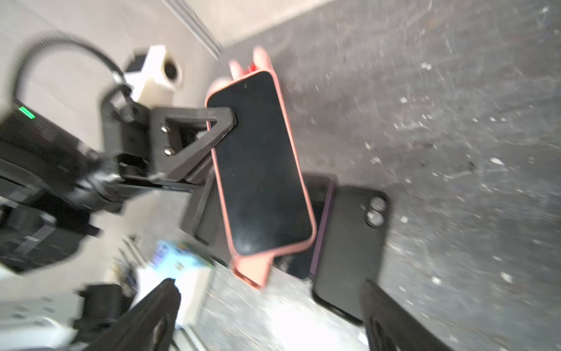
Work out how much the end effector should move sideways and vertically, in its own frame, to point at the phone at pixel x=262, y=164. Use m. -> You'd move 0.008 m to the left and 0.021 m up.
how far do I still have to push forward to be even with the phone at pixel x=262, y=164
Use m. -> 0.091 m along the approach axis.
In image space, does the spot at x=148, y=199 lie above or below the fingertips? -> In the photo, the spot at x=148, y=199 is above the fingertips.
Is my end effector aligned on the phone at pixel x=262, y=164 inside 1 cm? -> No.
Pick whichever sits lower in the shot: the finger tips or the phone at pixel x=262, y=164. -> In the shot, the finger tips appear lower than the phone at pixel x=262, y=164.
